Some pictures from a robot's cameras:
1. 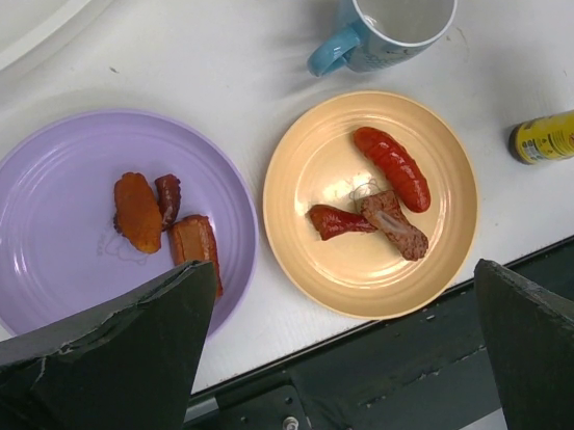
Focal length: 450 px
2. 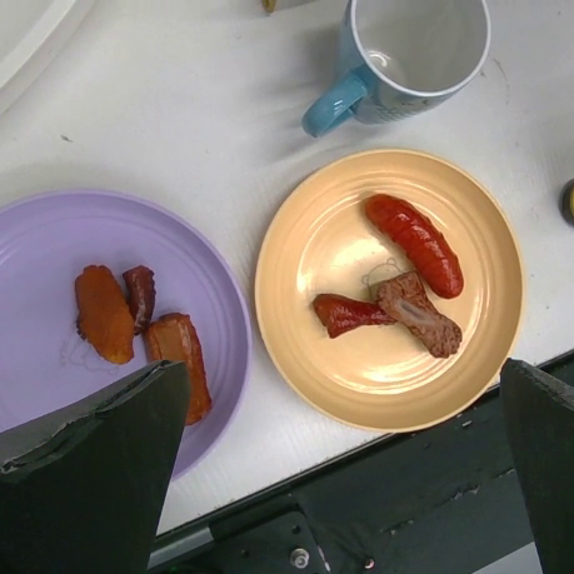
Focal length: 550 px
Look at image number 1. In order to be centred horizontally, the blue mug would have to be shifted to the left.
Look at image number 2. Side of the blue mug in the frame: right.
